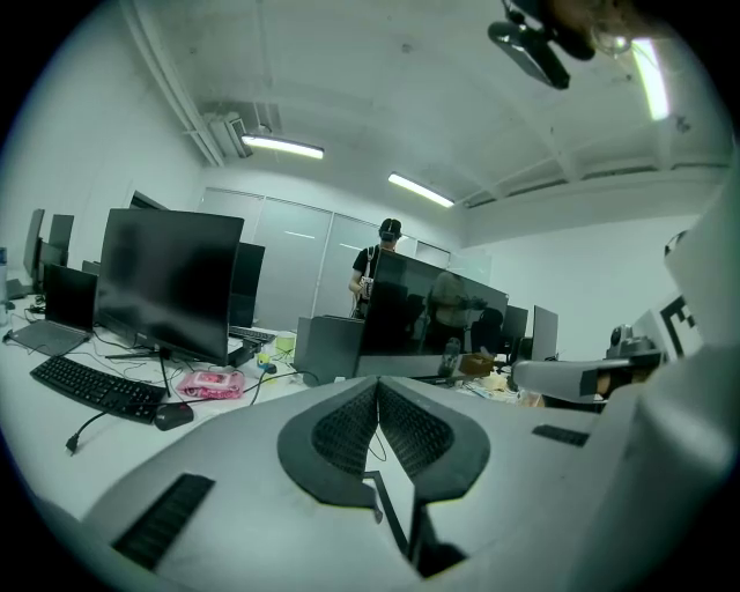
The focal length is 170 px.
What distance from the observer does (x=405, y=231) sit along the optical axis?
10.001 ft

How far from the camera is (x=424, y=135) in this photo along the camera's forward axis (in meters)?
1.86

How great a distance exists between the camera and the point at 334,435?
0.07m

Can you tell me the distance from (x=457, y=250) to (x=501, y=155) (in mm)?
1993

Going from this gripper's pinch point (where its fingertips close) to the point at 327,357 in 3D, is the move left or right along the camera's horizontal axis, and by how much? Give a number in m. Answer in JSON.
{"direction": "left", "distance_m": 0.149}

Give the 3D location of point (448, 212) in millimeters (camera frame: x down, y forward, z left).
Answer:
(-1730, 3294, -1600)

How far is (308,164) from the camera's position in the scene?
7.901 feet

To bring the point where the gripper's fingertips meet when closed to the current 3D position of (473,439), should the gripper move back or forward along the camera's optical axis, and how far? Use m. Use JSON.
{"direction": "back", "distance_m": 0.065}

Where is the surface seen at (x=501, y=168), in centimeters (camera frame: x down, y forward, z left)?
(-193.3, 194.5, -197.8)

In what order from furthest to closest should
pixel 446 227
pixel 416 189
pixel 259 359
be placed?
pixel 446 227
pixel 416 189
pixel 259 359

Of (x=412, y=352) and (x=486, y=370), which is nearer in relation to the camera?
(x=412, y=352)

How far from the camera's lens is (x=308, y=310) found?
8.617 feet

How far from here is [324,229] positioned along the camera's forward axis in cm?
261.8

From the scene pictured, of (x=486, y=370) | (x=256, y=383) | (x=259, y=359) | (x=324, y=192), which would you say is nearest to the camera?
(x=256, y=383)

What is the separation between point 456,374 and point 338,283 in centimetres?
238.9

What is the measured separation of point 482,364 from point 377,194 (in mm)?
3034

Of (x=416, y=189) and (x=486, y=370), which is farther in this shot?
(x=416, y=189)

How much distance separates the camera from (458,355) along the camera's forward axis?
54.5cm

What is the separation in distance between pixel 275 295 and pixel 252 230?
107.5 cm

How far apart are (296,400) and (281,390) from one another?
528mm

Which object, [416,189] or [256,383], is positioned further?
[416,189]

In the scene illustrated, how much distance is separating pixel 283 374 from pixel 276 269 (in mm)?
2310

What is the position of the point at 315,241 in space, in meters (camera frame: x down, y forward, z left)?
(-0.835, 2.589, 0.888)

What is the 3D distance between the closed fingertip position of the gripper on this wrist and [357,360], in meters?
0.34

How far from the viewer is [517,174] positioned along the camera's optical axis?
5.971 ft

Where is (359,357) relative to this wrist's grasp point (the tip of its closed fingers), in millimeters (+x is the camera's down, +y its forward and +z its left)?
(109, 317, 41)

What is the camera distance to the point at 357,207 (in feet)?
9.01
